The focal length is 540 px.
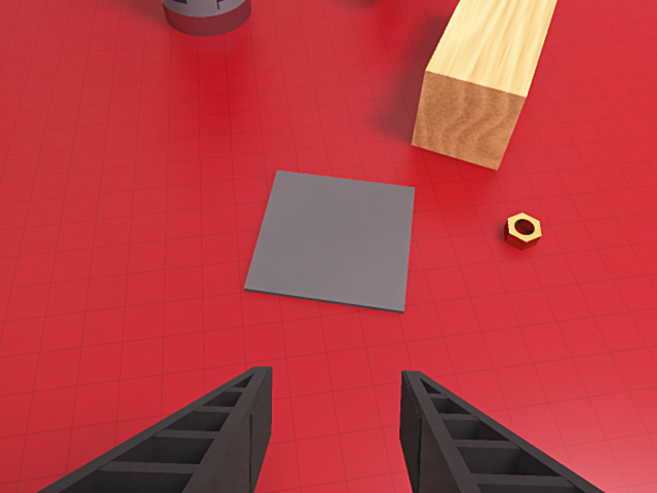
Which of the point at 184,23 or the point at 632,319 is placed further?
the point at 184,23

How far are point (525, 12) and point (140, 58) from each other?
245 mm

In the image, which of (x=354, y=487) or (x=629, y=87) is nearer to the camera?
(x=354, y=487)

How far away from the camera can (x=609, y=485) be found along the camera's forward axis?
0.216 metres

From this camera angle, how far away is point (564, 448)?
22.4 cm

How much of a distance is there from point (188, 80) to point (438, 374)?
0.243 meters

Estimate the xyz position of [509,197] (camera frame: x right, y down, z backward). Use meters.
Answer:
(0.100, -0.027, -0.300)

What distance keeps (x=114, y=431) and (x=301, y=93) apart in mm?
224

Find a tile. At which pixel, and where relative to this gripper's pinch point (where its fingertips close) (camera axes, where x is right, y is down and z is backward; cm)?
[335, 241], offset (0.2, -4.2, -14.2)

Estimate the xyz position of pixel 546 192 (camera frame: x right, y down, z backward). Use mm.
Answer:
(121, -30, -302)

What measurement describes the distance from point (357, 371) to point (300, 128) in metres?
0.156

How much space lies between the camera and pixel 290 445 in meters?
0.224

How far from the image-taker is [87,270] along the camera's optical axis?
27.0 cm

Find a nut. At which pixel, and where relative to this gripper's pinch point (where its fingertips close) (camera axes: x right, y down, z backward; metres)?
[525, 225], offset (0.101, -0.050, -0.148)

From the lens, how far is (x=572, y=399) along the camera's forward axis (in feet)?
0.775

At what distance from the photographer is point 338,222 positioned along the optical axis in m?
0.286

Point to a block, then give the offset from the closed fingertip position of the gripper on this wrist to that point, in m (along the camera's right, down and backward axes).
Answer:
(480,78), offset (0.075, -0.124, -0.137)

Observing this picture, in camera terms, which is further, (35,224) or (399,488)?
(35,224)

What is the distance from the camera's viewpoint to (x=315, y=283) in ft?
0.867

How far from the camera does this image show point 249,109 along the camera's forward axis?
1.108 feet
